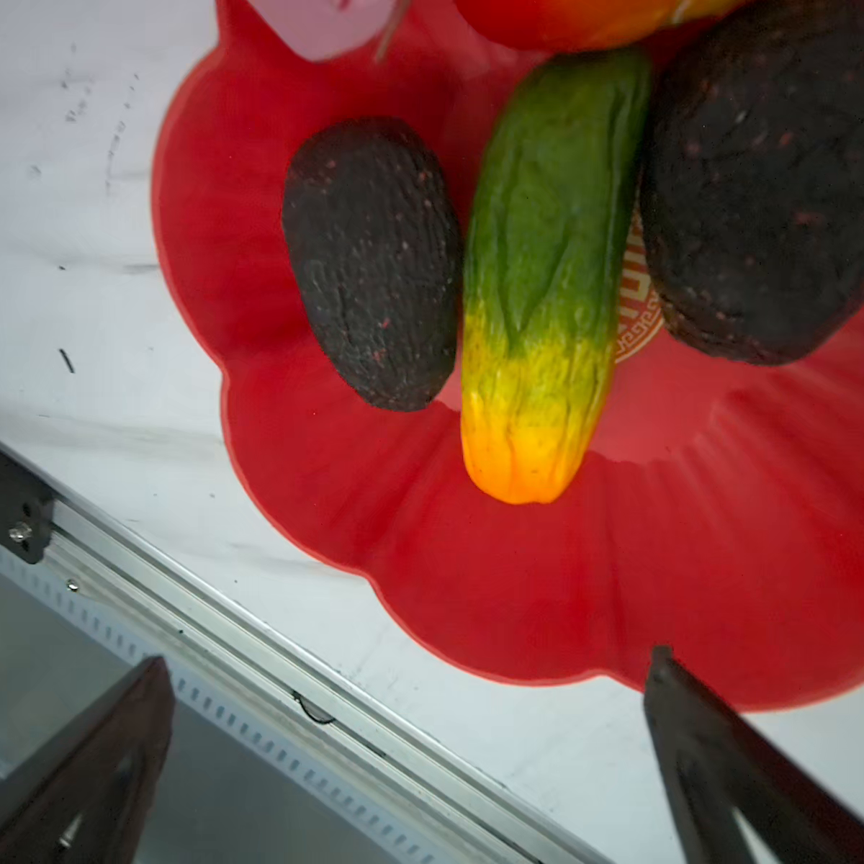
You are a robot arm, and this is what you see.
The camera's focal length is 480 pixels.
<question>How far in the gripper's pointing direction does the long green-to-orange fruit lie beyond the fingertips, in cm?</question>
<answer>6.5 centimeters</answer>
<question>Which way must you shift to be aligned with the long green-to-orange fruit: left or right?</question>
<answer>right</answer>
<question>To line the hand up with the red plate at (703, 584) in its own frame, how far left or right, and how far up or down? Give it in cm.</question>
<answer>right 10.4 centimeters / down 3.6 centimeters</answer>
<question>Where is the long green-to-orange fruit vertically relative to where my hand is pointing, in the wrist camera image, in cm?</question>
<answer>up 6.3 centimeters</answer>
